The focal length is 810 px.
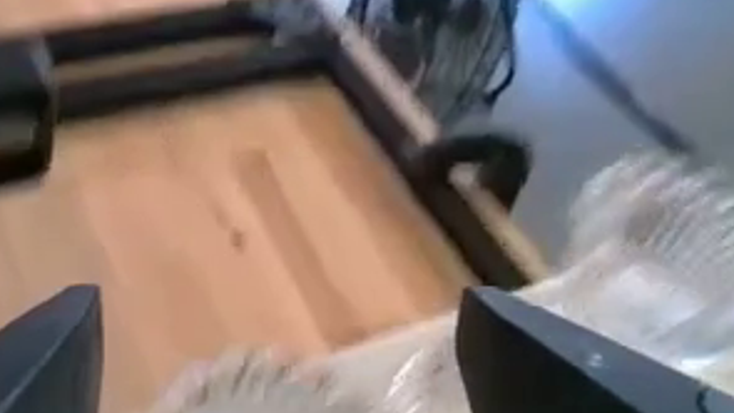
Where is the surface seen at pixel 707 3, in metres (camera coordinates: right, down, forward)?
(0.945, -0.577, 2.467)

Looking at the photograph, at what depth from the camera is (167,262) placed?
0.42 meters

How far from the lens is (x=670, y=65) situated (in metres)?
2.21

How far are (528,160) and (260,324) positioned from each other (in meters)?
0.19

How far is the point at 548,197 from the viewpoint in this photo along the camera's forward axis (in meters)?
1.77

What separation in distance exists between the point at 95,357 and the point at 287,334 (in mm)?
311

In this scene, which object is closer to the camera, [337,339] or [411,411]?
[411,411]

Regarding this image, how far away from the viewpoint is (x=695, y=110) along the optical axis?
2103mm

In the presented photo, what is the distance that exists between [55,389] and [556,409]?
0.167 feet

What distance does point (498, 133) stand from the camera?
0.49m

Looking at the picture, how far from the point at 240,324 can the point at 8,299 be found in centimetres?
11.6

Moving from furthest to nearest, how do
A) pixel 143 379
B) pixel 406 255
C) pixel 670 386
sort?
pixel 406 255 > pixel 143 379 > pixel 670 386

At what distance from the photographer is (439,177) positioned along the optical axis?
1.587 ft

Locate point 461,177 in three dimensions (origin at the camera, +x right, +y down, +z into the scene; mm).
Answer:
(52, -17, 486)

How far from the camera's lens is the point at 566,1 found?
2338mm

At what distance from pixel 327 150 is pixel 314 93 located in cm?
5.1

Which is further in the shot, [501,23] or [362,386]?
[501,23]

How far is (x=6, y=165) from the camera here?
0.771 feet

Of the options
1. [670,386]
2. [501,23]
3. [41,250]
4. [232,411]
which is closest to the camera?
[670,386]

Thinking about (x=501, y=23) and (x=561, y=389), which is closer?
(x=561, y=389)

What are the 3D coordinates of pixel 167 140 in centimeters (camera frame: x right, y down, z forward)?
(-12.0, -4.0, 47.3)

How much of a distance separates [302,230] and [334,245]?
0.02m

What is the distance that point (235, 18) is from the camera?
0.54m
